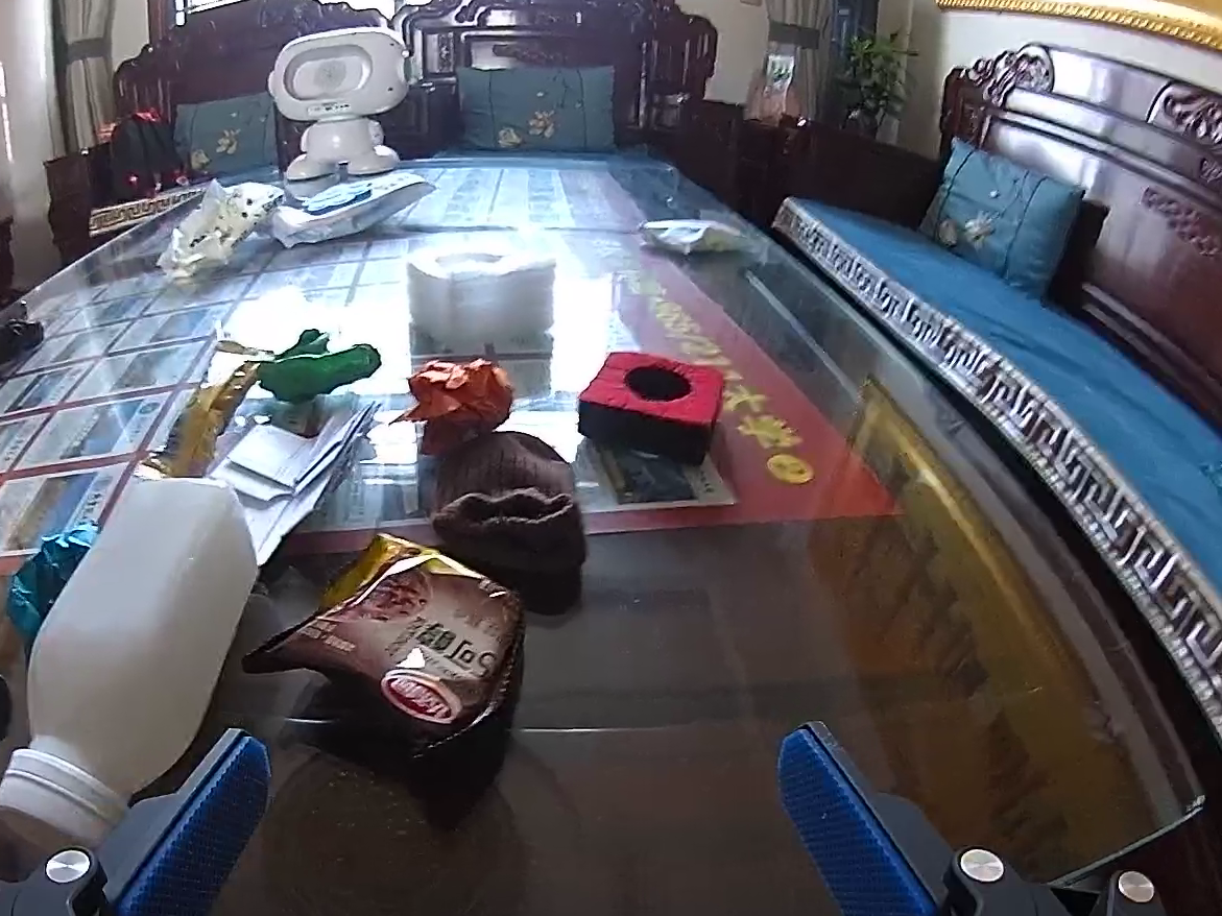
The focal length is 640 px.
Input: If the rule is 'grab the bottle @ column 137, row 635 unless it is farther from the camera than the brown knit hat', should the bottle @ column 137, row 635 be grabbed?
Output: yes
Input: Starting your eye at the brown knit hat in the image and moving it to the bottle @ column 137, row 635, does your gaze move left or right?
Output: left
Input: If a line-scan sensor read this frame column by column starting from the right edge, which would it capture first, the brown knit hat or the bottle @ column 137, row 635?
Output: the brown knit hat
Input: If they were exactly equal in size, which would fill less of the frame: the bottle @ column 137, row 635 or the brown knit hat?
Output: the brown knit hat
